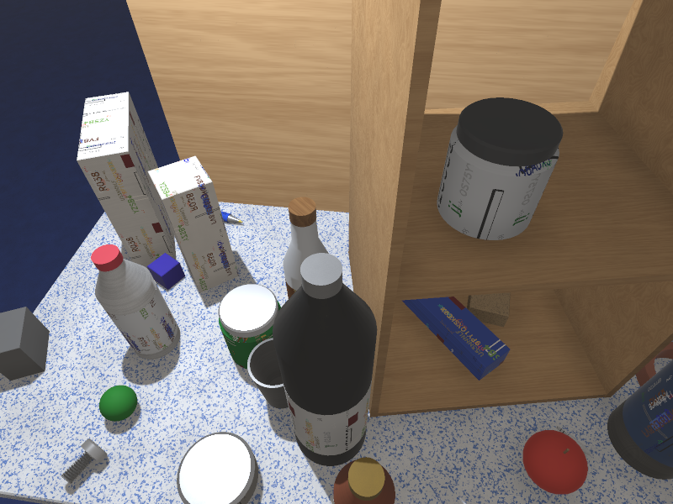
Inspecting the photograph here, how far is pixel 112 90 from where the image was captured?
8.268ft

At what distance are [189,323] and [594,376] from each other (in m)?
0.56

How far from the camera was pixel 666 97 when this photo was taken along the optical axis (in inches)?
17.10

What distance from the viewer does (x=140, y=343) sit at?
576 mm

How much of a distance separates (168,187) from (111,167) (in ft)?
0.29

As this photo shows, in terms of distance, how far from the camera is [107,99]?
649 millimetres

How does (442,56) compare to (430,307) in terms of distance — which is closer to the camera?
(430,307)

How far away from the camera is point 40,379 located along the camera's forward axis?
1.938 ft

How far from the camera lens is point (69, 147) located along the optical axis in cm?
214.8

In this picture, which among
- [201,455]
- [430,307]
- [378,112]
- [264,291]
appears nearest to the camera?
[378,112]

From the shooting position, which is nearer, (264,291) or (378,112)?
(378,112)

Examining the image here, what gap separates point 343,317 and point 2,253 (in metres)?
1.87

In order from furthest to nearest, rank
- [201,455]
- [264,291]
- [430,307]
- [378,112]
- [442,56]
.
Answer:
[442,56] → [430,307] → [264,291] → [201,455] → [378,112]

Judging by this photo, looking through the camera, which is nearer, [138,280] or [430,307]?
[138,280]

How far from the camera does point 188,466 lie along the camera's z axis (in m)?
0.48

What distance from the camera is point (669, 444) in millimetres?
451

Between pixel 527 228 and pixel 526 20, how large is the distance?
55.2 cm

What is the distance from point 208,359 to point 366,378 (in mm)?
306

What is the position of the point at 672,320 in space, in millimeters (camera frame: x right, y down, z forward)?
(342, 70, 446)

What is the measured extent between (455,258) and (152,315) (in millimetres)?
383

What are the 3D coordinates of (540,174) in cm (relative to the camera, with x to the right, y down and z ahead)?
(15.8, -6.0, 33.9)

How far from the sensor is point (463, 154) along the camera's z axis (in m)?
0.35

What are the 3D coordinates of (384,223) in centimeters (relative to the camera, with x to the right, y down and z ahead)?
(3.6, -2.2, 33.6)
